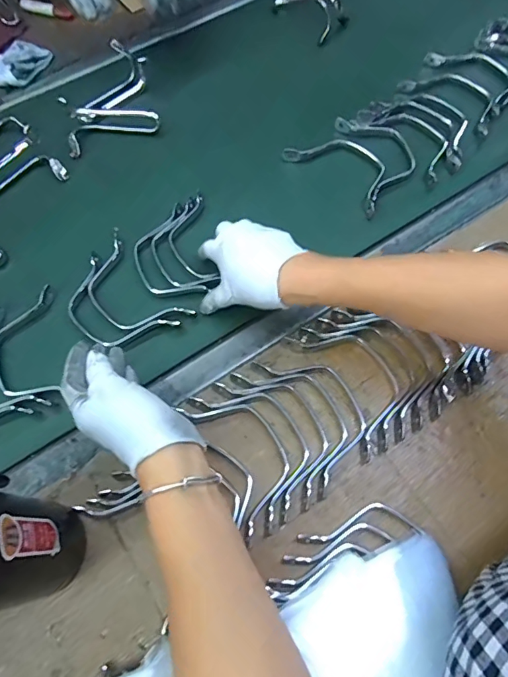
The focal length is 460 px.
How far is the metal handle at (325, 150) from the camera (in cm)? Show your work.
Edge pixels: (283, 151), (374, 213)
Physical size ≈ 14.0 cm
Size in pixels = √((374 - 283)² + (213 - 151)²) = 110 px
Depth = focal length · physical size / size in pixels = 460 · 14.0 / 110 = 58.5 cm
